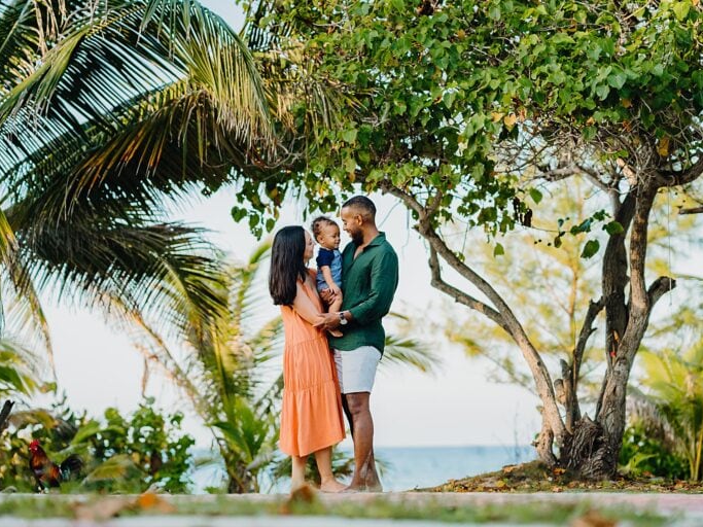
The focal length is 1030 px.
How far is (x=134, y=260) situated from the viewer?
9936 mm

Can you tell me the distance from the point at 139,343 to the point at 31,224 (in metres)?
5.22

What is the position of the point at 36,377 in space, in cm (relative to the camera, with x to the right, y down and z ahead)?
(-460, 166, 1495)

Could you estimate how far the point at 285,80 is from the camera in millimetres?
9433

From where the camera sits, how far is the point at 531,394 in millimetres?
21909

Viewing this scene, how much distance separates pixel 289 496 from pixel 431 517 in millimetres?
1286

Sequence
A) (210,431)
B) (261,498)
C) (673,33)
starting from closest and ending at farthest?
(261,498) < (673,33) < (210,431)

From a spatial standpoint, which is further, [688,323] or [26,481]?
[688,323]

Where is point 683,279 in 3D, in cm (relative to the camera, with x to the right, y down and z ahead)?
(615, 30, 1904)

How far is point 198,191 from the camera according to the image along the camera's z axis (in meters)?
9.73

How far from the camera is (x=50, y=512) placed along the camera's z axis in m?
3.43

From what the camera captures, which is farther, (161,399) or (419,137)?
(161,399)

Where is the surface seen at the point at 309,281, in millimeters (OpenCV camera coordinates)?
(-279, 119, 6787)

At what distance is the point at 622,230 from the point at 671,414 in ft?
19.6

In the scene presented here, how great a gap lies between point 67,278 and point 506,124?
14.9 feet

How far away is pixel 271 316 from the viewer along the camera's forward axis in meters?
15.5

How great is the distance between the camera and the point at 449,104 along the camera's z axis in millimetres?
8296

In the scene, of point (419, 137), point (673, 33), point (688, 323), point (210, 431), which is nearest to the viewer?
point (673, 33)

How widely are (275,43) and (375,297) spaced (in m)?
4.30

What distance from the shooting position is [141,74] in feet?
28.6

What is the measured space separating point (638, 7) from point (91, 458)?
8.44m

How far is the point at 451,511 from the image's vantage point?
3.59 m

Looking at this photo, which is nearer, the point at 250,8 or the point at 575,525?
the point at 575,525
